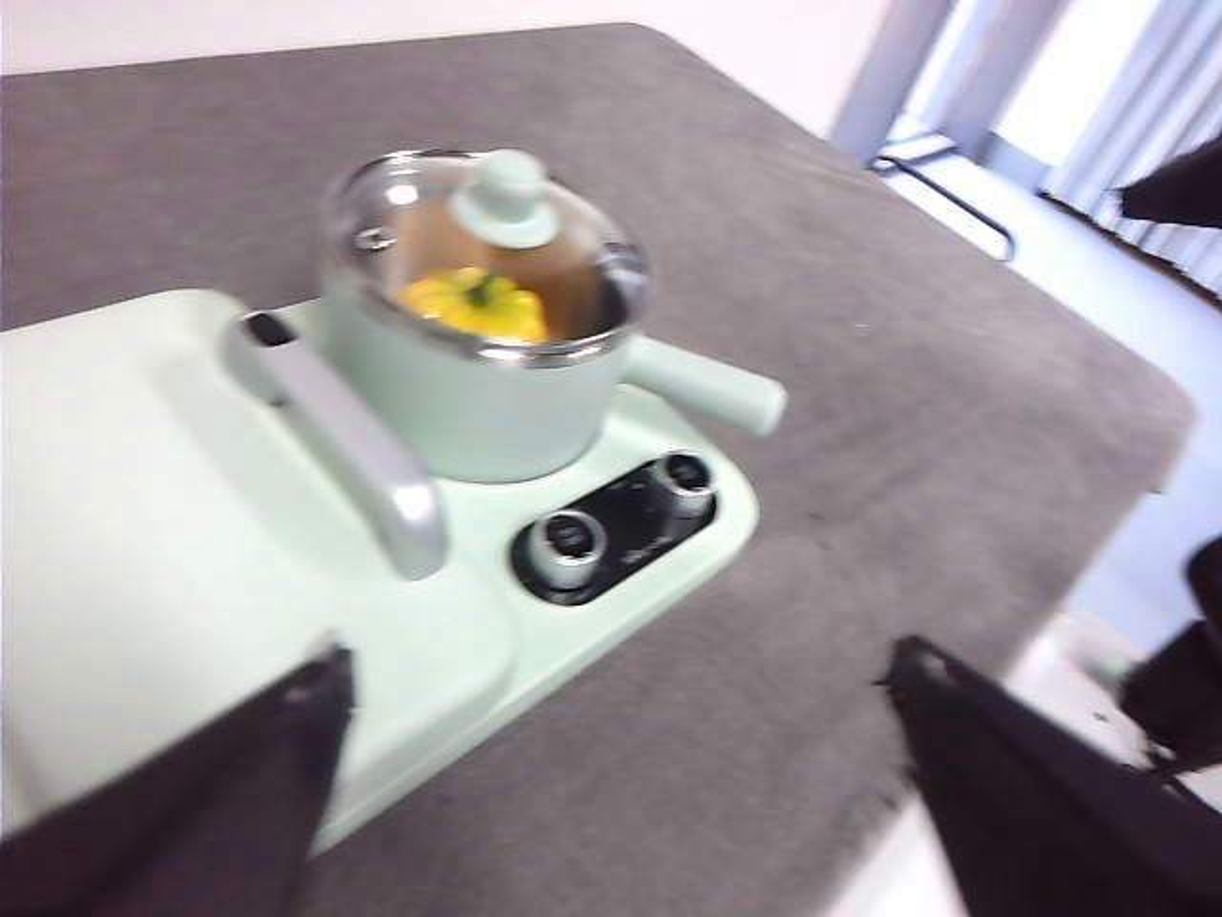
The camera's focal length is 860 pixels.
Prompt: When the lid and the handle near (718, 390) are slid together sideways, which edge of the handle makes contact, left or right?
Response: Left.

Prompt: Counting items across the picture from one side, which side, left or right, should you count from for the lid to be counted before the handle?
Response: Left.

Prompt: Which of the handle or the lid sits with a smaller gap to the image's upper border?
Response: The lid.

